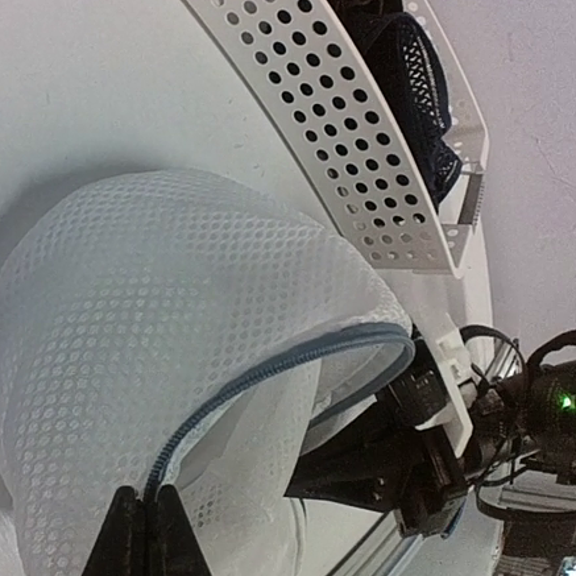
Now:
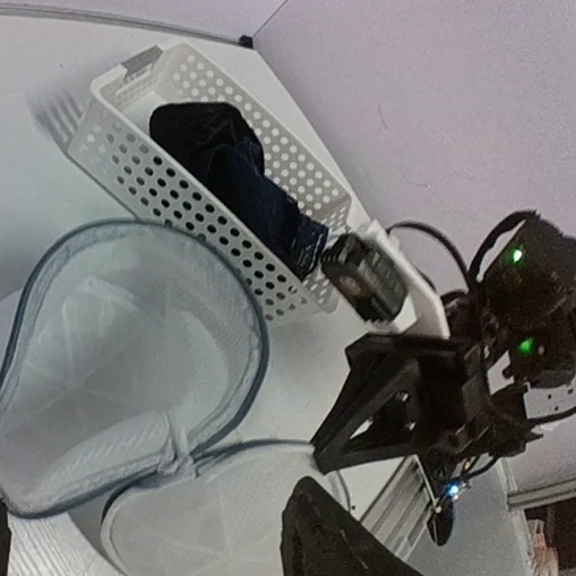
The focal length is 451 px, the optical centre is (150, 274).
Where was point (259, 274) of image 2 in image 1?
[390, 203]
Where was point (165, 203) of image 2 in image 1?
[293, 69]
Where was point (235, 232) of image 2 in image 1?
[383, 139]
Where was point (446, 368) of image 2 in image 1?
moved
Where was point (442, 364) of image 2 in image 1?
moved
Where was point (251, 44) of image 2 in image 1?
out of view
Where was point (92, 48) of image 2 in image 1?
out of view
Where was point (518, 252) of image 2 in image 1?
moved
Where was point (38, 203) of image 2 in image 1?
[106, 26]
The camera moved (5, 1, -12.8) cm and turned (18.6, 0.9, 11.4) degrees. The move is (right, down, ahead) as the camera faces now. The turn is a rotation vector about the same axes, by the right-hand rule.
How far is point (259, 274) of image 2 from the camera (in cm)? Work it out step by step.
In image 1: (390, 203)
Lens distortion: too large to triangulate
Depth ~ 39.7 cm
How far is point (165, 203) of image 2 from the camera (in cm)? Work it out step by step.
In image 1: (293, 69)
Lens distortion: too large to triangulate
Depth ~ 39.5 cm
